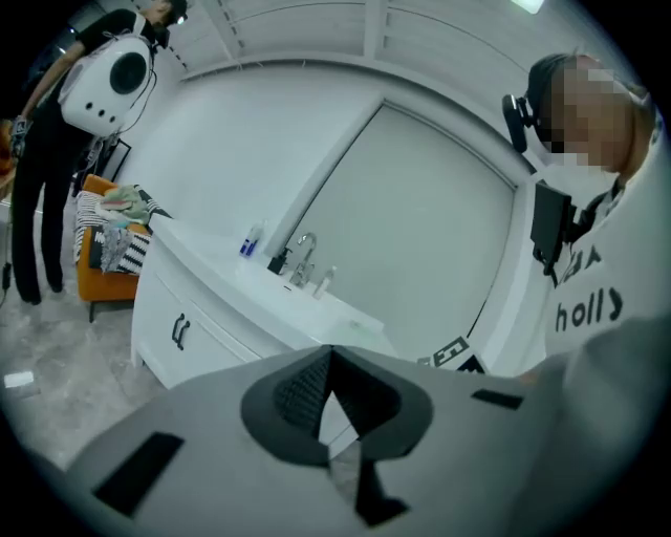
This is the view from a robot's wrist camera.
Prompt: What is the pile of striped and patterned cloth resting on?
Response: An orange chair.

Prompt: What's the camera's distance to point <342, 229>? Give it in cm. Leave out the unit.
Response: 103.8

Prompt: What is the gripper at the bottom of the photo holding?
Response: It doesn't appear to be holding anything.

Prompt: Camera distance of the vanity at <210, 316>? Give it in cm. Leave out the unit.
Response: 37.0

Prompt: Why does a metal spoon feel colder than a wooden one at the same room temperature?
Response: Metal conducts heat away from your hand faster than wood does.

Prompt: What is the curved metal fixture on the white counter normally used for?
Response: It is a faucet, used for running water into a sink.

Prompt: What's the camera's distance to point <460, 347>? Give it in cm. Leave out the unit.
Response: 15.8

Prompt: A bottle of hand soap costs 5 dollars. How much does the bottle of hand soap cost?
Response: The bottle of hand soap costs 5 dollars.

